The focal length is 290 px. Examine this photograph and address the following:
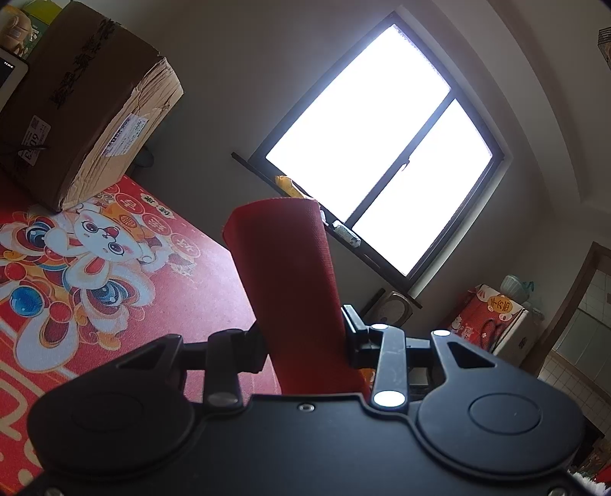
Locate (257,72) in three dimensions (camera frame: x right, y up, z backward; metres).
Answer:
(-0.252, 0.924, -1.268)

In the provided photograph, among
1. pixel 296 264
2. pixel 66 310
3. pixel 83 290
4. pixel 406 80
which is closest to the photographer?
pixel 296 264

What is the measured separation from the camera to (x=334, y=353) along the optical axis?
0.107 m

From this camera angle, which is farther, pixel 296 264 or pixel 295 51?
pixel 295 51

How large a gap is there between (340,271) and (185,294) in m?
1.379

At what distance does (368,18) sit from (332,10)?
23.4 centimetres

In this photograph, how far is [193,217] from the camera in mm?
1377

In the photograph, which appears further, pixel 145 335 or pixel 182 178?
pixel 182 178

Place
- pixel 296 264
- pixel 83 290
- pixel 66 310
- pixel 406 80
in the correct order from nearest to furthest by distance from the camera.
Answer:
pixel 296 264
pixel 66 310
pixel 83 290
pixel 406 80

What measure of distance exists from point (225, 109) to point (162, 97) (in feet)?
3.321

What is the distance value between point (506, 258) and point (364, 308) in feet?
4.519

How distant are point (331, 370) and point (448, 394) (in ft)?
0.182

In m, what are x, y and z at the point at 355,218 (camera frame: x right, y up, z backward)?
(0.310, 0.192, -1.749)

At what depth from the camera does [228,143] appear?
1334 mm

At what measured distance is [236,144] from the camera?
53.08 inches

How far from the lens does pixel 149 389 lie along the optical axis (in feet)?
0.193

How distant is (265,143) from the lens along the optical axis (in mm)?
1412

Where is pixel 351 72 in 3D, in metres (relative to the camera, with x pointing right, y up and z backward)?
(0.278, 1.069, -1.469)

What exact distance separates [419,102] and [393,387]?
2.037m

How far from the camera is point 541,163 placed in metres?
1.697

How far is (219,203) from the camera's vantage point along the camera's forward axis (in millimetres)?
1400

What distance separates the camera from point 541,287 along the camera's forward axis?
1746 millimetres

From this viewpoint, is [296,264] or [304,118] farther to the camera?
[304,118]
